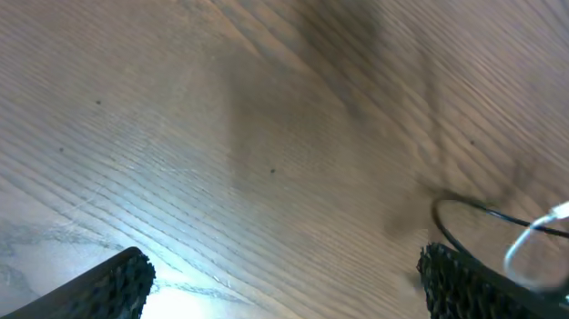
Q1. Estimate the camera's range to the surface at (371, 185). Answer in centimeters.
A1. Around 26.3 cm.

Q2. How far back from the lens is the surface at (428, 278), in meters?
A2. Around 0.088 m.

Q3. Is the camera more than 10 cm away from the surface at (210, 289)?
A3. Yes.

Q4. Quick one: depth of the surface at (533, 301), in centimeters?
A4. Around 6.3 cm.

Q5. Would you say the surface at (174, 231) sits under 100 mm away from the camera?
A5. No.

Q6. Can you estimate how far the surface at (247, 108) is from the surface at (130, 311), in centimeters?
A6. Around 17.5 cm.

